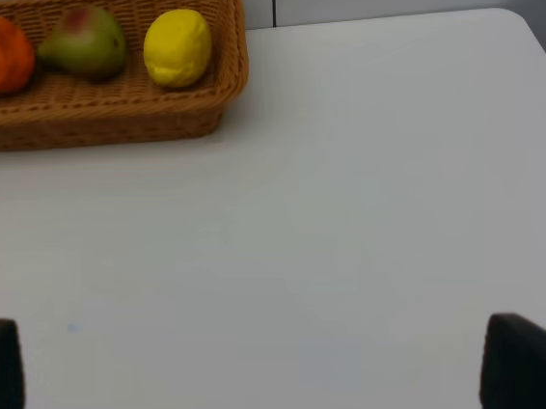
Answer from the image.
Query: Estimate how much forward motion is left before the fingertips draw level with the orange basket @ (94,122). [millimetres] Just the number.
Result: 404
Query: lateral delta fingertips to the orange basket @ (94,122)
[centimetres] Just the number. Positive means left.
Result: +12.9
